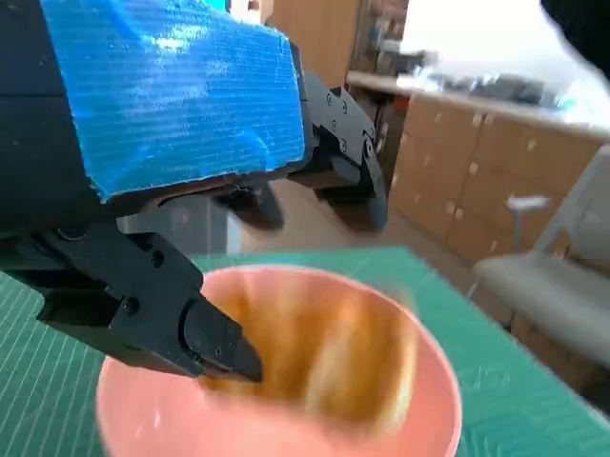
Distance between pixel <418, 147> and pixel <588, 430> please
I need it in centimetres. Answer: About 215.5 cm.
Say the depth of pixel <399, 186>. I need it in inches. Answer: About 97.5 in.
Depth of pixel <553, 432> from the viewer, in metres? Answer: About 0.302 m.
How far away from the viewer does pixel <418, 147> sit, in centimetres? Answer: About 229.7 cm.
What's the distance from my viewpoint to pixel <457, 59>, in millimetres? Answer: About 2407 mm.
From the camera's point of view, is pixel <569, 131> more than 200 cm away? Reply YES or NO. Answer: NO.
